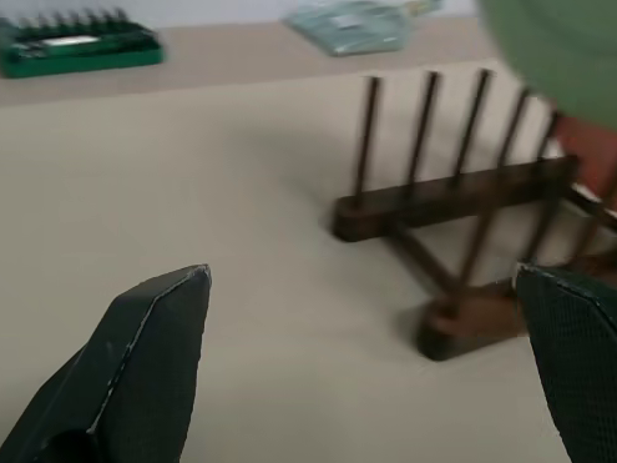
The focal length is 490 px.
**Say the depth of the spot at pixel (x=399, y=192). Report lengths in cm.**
That's 30.7 cm.

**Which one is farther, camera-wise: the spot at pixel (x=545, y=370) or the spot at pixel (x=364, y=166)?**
I'd go with the spot at pixel (x=364, y=166).

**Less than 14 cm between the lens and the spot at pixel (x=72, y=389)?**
yes

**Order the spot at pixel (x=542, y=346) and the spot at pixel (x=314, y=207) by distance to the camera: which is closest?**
Should be the spot at pixel (x=542, y=346).

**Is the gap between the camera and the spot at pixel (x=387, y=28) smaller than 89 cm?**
yes

